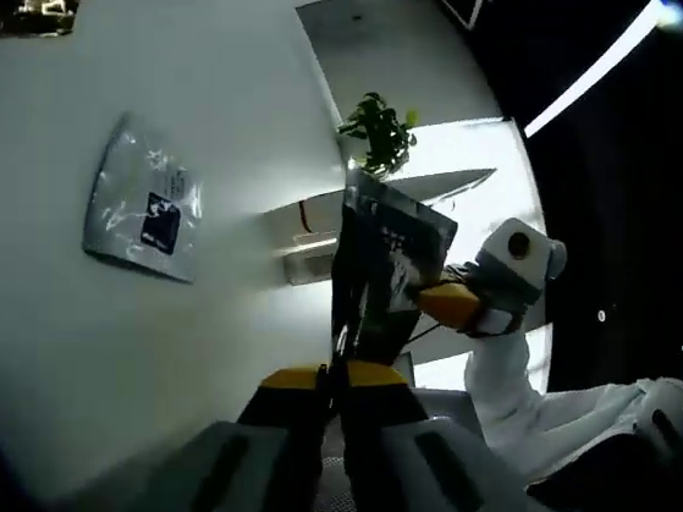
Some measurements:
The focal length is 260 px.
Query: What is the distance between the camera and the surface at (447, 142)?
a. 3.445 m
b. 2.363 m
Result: b
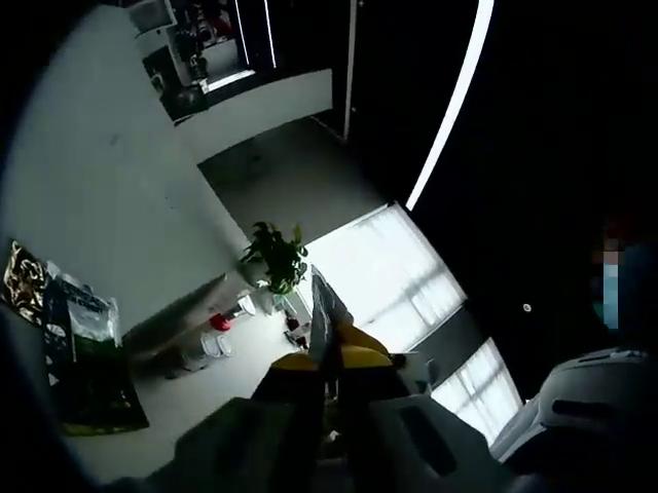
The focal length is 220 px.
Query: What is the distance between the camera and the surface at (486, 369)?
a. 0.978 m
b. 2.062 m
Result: b
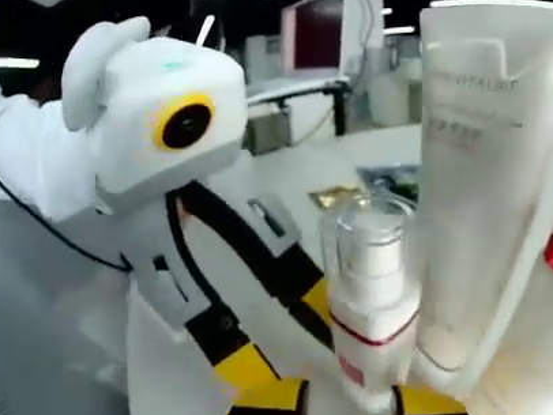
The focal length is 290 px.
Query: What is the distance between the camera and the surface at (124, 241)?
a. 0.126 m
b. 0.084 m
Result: a
